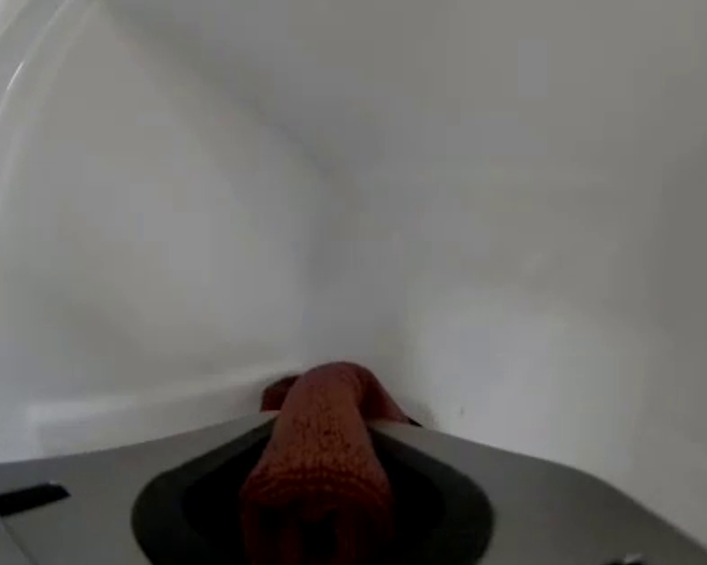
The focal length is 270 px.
What's the range from the camera to the red knitted cloth located at column 319, row 504?
(1) 5.5 cm (2) 2.7 cm
=> (1) 5.5 cm
camera to pixel column 220, row 351 longer than camera to pixel column 391, row 213?
(1) No (2) Yes
=> (1) No
Distance from camera: which is greater, pixel column 479, row 324 or pixel column 308, row 457?
(1) pixel column 308, row 457 (2) pixel column 479, row 324
=> (2) pixel column 479, row 324
What's the z-distance of pixel column 436, row 251 from the camera?
(1) 15.0 cm (2) 30.6 cm
=> (1) 15.0 cm
